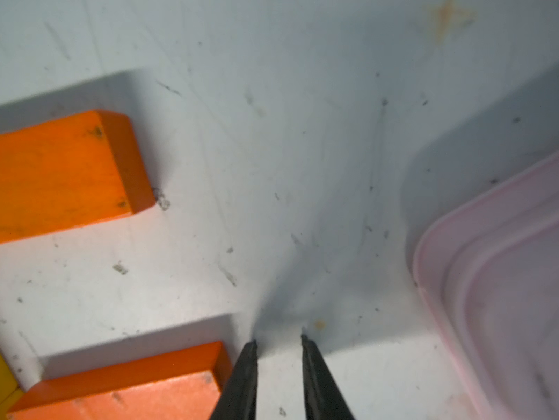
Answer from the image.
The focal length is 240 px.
how far away is pixel (248,250) from the camera in this shot
Tell me briefly.
Answer:
Around 8.5 cm.
In this picture, how far from the camera is pixel (320,221)? Tell me briefly.
Answer:
Depth: 8.2 cm.
Judging from the image, how far is pixel (499,349) from pixel (321,245)? Tell me briefly.
Answer:
Just about 5.3 cm.
Tell me the distance between the camera and pixel (211,333). Answer in a sentence.
Answer:
The camera is 9.4 cm from pixel (211,333).
Compute the depth of pixel (125,166) in camera coordinates. Tell me briefly.
Answer:
6.9 cm.
